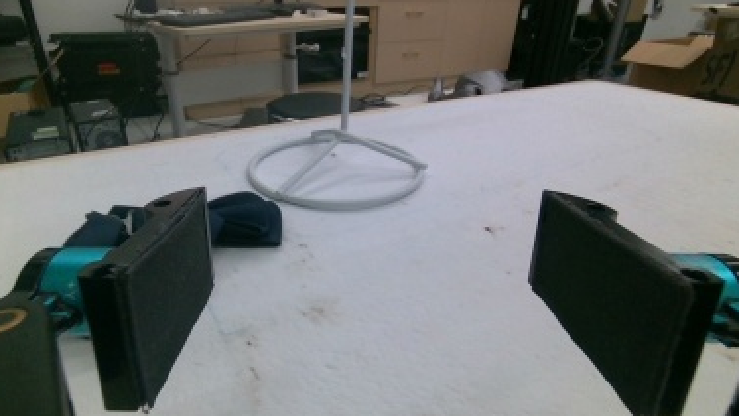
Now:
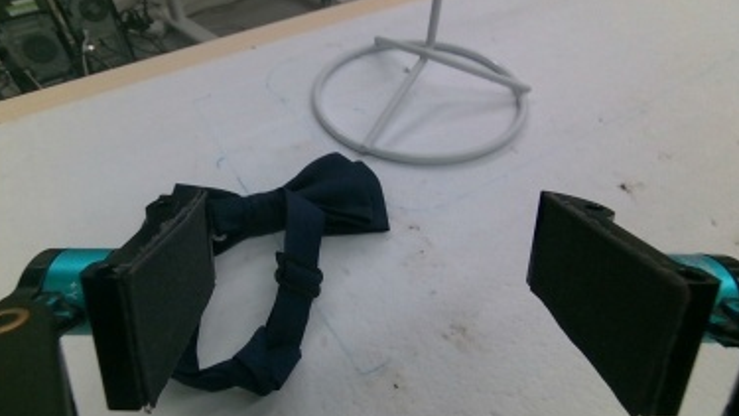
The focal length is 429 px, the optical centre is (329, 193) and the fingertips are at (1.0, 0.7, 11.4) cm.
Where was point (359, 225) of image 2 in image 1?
[254, 235]
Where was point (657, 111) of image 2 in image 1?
[529, 185]
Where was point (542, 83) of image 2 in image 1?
[441, 166]
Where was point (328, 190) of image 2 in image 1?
[235, 211]
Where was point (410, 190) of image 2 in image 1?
[309, 223]
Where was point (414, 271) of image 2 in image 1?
[293, 272]
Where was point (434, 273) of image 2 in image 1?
[309, 274]
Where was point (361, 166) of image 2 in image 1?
[270, 203]
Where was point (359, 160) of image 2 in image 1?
[271, 201]
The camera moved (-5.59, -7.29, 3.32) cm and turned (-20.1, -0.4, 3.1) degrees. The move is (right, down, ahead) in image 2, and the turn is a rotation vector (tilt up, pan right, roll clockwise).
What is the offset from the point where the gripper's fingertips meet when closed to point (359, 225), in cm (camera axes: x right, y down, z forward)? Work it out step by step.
Same point in image 1: (254, 235)
Lens distortion: small
Corrected for the turn = (254, 235) rotated by (20.1, 0.4, -3.1) degrees = (253, 86)
Shift in y = 86 - 225 = -139 px
Pixels from centre = 86 - 193 = -107 px
Depth = (focal length · move down - pixels from centre · move ahead) / shift = (429 · (-7.29) - (-107) · 3.32) / (-139) = (-3127.41 - (-355.24)) / (-139) = -2772.17 / (-139) = 19.9 cm
Right of the camera = (x - centre x) · depth / focal length = (359 - 329) · 19.9 / 429 = 1.4 cm
Down from the camera = (y - centre y) · depth / focal length = (225 - 193) · 19.9 / 429 = 1.5 cm
Offset = (right, down, depth) - fingertips = (1.4, 1.5, 19.9) - (1.0, 0.7, 11.4) = (0.4, 0.8, 8.5) cm
Would the fingertips close on that exact spot? no
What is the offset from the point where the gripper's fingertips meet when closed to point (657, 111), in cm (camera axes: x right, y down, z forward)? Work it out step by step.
Same point in image 1: (529, 185)
Lens distortion: small
Corrected for the turn = (529, 185) rotated by (20.1, 0.4, -3.1) degrees = (543, 14)
Shift in x = 543 - 657 = -114 px
Pixels from centre = 543 - 329 = 214 px
Depth = (focal length · move right - pixels from centre · move ahead) / shift = (429 · (-5.59) - 214 · 3.32) / (-114) = (-2398.11 - 710.48) / (-114) = -3108.59 / (-114) = 27.3 cm
Right of the camera ≈ 21.1 cm
Down from the camera ≈ -5.3 cm
Offset = (right, down, depth) - fingertips = (21.1, -5.3, 27.3) - (1.0, 0.7, 11.4) = (20.1, -6.0, 15.9) cm
Would the fingertips close on that exact spot? no
